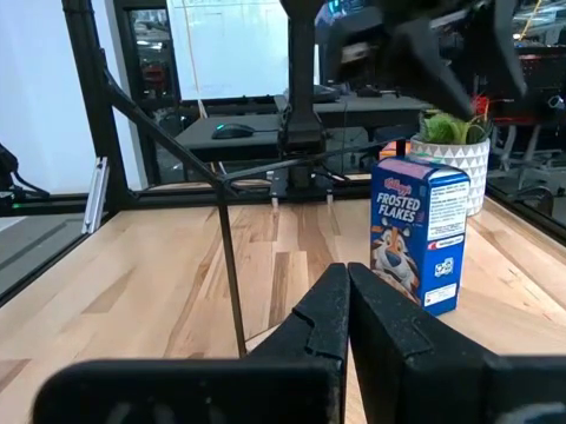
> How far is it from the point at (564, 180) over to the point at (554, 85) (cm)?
159 centimeters
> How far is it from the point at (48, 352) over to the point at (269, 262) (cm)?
26 centimeters
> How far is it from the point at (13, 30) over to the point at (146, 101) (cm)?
106 centimeters
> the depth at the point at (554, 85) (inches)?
81 inches
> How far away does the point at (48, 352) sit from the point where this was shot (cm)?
39 centimeters
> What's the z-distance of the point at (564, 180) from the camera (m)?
3.22 meters
